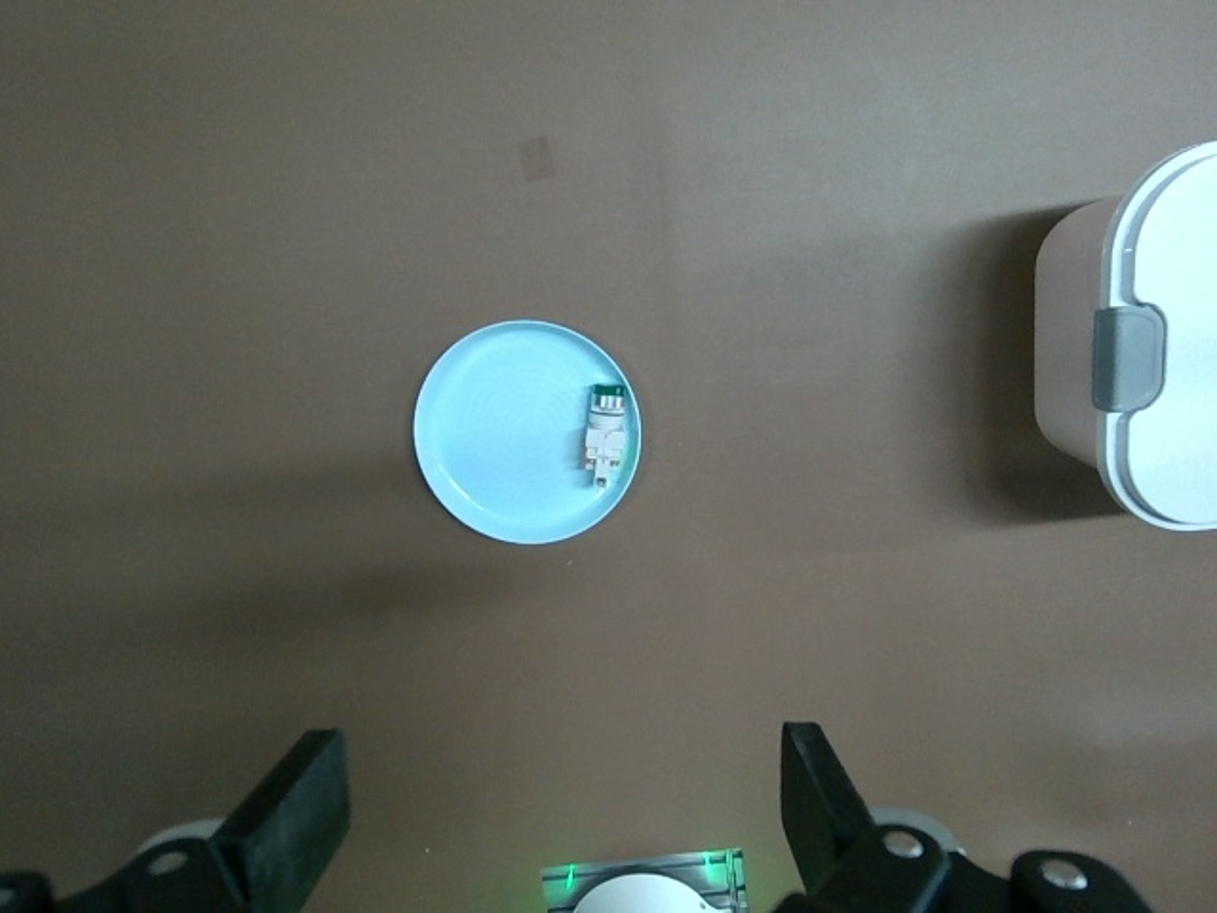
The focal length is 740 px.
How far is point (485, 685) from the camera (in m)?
0.669
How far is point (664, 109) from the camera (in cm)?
55.8
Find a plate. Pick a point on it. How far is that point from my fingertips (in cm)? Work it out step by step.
Where the fingertips would meet: pixel (568, 742), depth ≈ 16.4 cm
Plate: pixel (501, 413), depth ≈ 61.0 cm
Ahead = object depth - fingertip depth = 61.0 - 16.4 = 44.6 cm
Right of the fingertips ≈ -8.4 cm
Down from the fingertips ≈ -10.4 cm
Straight-line distance = √(ahead² + right² + down²) = √(44.6² + (-8.4)² + (-10.4)²) = 46.6 cm
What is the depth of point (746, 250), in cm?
58.1
